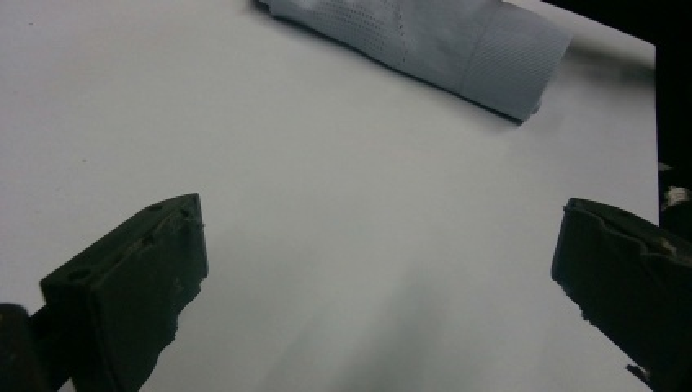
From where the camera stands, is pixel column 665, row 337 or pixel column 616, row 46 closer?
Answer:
Pixel column 665, row 337
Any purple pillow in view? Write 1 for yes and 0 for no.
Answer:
0
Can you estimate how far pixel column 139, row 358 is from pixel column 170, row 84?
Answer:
Approximately 21.2 cm
